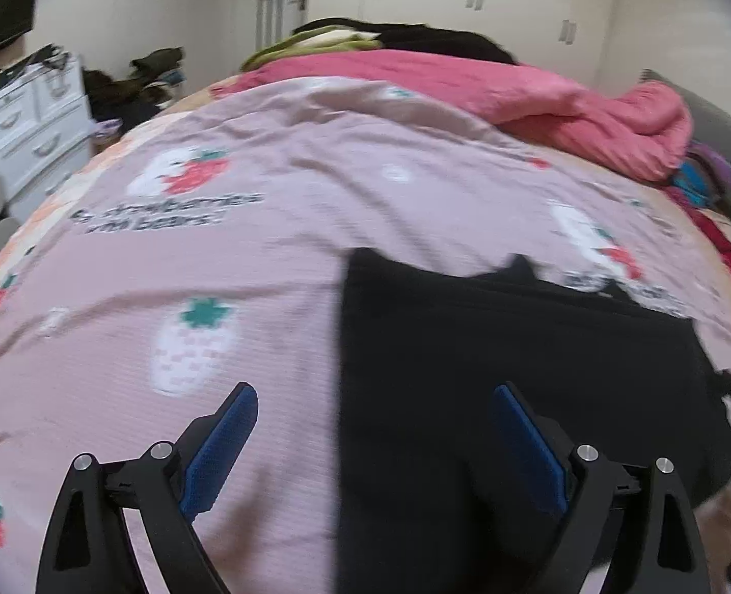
Prompt: Say whether the pink strawberry-print sheet at <220, 264> sits closer to the lens than the black garment at <424, 386> does.
a. No
b. Yes
Response: a

Prompt: Which object lies further away from the lens, the surface at <237, 373> or the surface at <180, 84>?
a. the surface at <237, 373>
b. the surface at <180, 84>
Response: b

Prompt: From this vantage point, how far off is the surface at <512, 437>?
a. 18.1 cm
b. 8.9 cm
c. 12.7 cm
d. 25.8 cm
Response: b

Prompt: distance camera the surface at <137, 201>
a. 13.5 cm
b. 60.9 cm
c. 129.5 cm
d. 28.7 cm
Response: d

Prompt: Tell me whether the surface at <345, 189> is closer to the camera than the surface at <174, 328>.
a. No
b. Yes
Response: a

Prompt: Please report the distance between the lens and the surface at <310, 455>.
a. 15.2 cm
b. 10.0 cm
Response: a

